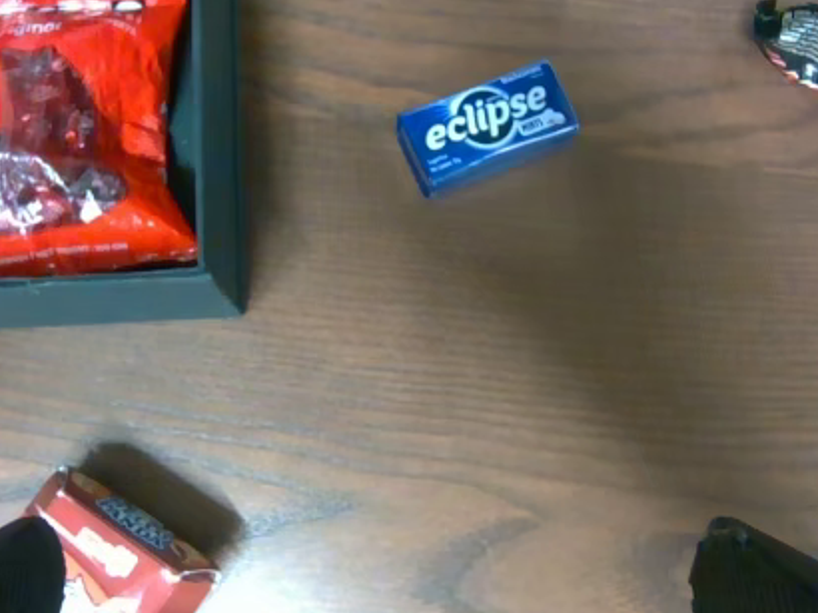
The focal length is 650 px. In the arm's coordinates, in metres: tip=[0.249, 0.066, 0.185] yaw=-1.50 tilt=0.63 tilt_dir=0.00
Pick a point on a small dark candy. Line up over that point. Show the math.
Small dark candy: at (813, 44)
Going straight down, the gripper lands at: (351, 500)
Offset right in the image ≈ 0.220 m
Offset up in the image ≈ 0.217 m
Image right, in the arm's axes = (cos(yaw), sin(yaw)) = (cos(-1.50), sin(-1.50)) = (0.071, -0.997)
Image up, in the arm's axes = (-sin(yaw), cos(yaw)) = (0.997, 0.071)
Move = offset right · image right + offset up · image up = 0.220 · (0.071, -0.997) + 0.217 · (0.997, 0.071) = (0.232, -0.204) m
Goal = tip + move = (0.249, 0.066) + (0.232, -0.204) = (0.481, -0.138) m
Distance to move = √(0.232² + (-0.204)²) = 0.309 m
Lined up to begin with (within 0.02 m)? 0.309 ≥ 0.02, so no
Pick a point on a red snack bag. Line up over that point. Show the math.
Red snack bag: at (54, 46)
Going straight down, the gripper lands at: (351, 500)
Offset right in the image ≈ -0.125 m
Offset up in the image ≈ 0.180 m
Image right, in the arm's axes = (cos(yaw), sin(yaw)) = (cos(-1.50), sin(-1.50)) = (0.071, -0.997)
Image up, in the arm's axes = (-sin(yaw), cos(yaw)) = (0.997, 0.071)
Move = offset right · image right + offset up · image up = -0.125 · (0.071, -0.997) + 0.180 · (0.997, 0.071) = (0.171, 0.137) m
Goal = tip + move = (0.249, 0.066) + (0.171, 0.137) = (0.420, 0.203) m
Distance to move = √(0.171² + 0.137²) = 0.219 m
Lined up to begin with (within 0.02 m)? 0.219 ≥ 0.02, so no
